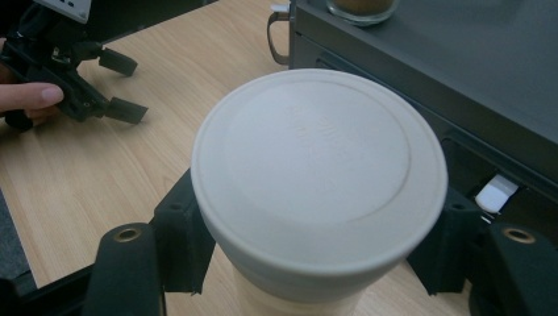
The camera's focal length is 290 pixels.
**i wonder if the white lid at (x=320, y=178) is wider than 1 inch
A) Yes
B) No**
A)

